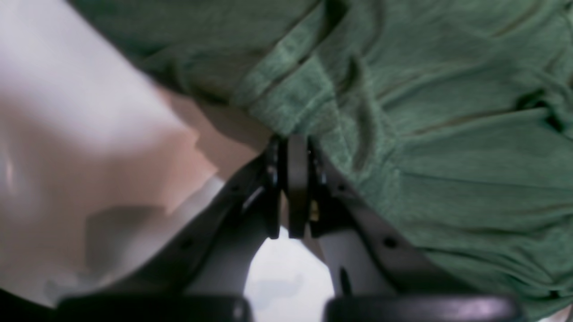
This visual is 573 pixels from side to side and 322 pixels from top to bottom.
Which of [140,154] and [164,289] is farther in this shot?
[140,154]

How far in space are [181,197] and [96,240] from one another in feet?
0.200

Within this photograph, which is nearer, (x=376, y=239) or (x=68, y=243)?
(x=376, y=239)

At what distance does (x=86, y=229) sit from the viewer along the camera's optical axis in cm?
15.8

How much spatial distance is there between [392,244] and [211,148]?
0.135 m

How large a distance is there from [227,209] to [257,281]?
11.9cm

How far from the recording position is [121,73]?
160 mm

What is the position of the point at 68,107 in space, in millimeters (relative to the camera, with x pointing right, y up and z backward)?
(-145, 37, -156)

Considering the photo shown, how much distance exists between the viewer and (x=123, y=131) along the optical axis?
160mm

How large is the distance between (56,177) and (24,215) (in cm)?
3.1

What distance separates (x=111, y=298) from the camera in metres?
0.043

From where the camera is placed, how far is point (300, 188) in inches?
3.70

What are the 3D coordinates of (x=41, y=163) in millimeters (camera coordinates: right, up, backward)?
(-162, 0, -155)

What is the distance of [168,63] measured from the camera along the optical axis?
6.21 inches

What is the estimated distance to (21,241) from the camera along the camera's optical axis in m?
0.153

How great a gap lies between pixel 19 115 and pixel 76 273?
10.8 centimetres

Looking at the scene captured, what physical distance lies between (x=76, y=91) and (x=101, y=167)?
2.06 inches

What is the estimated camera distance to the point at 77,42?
0.156 m

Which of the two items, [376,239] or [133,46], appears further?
[133,46]

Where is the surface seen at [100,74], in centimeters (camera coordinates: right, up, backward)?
(-12.5, 5.9, -15.8)

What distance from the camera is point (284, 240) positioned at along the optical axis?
17.1cm
